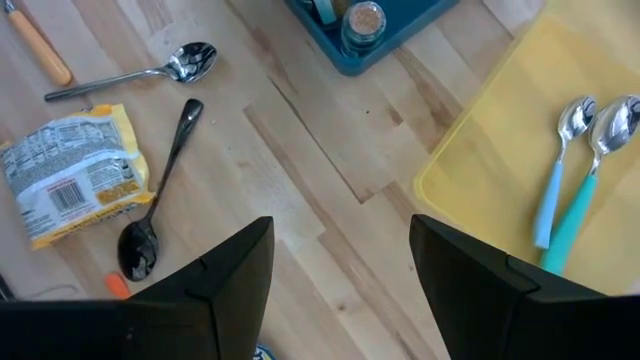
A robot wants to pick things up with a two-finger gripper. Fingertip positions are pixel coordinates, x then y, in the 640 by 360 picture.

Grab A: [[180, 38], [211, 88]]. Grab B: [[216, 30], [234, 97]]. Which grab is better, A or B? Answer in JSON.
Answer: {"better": "A", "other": "slips"}

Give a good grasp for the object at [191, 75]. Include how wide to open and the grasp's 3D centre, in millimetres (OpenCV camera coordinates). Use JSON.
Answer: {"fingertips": [[178, 43], [210, 86]], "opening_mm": 61, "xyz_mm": [-133, -121, 347]}

